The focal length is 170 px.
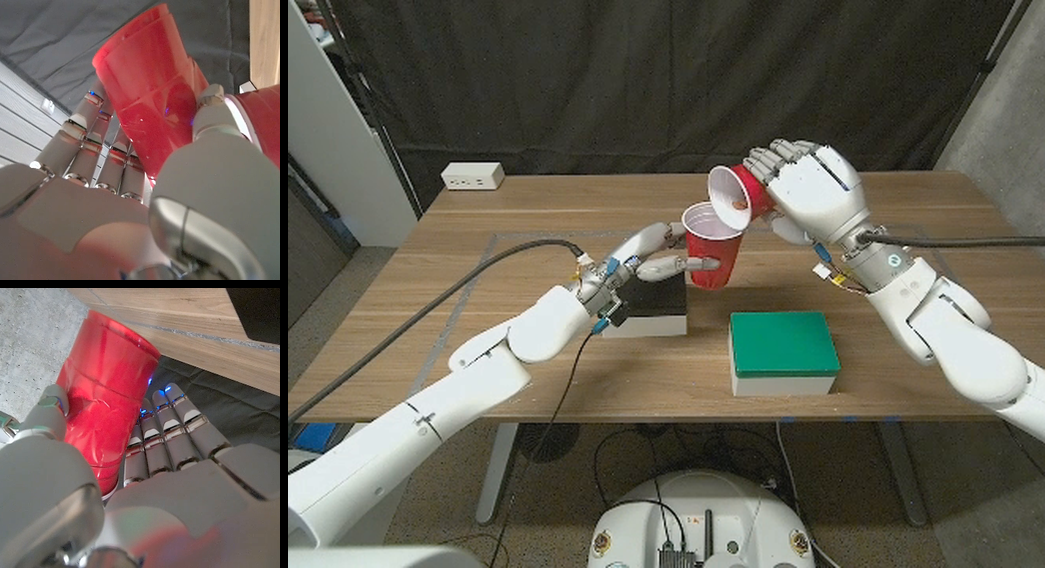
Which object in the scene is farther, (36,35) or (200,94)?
(36,35)

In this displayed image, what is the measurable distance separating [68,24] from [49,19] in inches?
2.41

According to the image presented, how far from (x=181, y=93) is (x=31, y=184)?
0.282ft

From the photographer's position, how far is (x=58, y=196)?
6.5cm

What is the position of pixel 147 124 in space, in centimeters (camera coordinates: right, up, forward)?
(0.4, 0.9, 11.0)

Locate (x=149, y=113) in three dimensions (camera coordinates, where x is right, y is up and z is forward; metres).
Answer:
(0.005, 0.015, 0.106)

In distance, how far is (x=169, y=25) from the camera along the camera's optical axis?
0.097 m

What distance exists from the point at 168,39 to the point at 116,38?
2.8 cm

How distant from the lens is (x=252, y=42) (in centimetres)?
68.7

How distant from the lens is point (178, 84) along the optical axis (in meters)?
0.100

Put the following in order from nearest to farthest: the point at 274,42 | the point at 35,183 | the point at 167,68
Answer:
the point at 35,183
the point at 167,68
the point at 274,42

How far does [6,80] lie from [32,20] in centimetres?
27.3

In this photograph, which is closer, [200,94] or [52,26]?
[200,94]

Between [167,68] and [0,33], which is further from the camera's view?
[0,33]

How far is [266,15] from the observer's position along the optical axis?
0.544 meters

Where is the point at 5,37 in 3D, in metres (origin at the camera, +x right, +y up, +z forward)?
(-0.471, 0.331, 0.573)

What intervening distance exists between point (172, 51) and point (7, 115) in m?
0.825

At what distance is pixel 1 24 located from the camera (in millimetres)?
542

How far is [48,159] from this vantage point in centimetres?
8.6

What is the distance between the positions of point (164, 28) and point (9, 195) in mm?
101

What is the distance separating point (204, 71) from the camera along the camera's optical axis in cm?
80.6

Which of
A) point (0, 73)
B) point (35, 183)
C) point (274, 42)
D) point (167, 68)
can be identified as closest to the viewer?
point (35, 183)

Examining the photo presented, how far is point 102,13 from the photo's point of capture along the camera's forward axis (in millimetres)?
565
